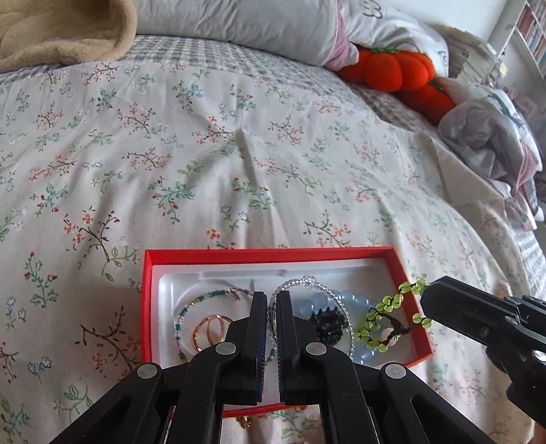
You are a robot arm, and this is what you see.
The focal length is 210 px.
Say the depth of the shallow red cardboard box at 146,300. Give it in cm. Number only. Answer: 11.8
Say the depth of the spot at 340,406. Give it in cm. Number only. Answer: 5.1
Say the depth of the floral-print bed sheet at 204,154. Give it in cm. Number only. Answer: 28.4
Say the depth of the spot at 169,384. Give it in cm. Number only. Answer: 6.3
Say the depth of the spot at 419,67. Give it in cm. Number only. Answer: 57.0
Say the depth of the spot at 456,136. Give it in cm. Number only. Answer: 54.0
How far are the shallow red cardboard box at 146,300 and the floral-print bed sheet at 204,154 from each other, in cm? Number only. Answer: 21.0
